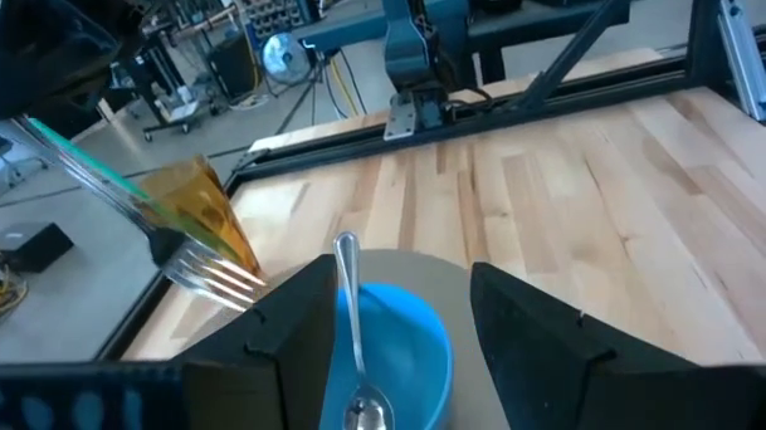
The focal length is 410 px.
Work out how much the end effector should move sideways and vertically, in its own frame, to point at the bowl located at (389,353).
right 0.7 cm; down 17.3 cm

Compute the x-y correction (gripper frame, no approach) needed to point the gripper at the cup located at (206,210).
left 18.9 cm; down 10.1 cm

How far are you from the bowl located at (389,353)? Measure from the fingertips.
24.8 cm

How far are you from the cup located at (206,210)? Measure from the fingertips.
38.8 cm

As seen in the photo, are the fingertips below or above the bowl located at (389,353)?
above

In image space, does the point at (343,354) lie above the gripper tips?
no

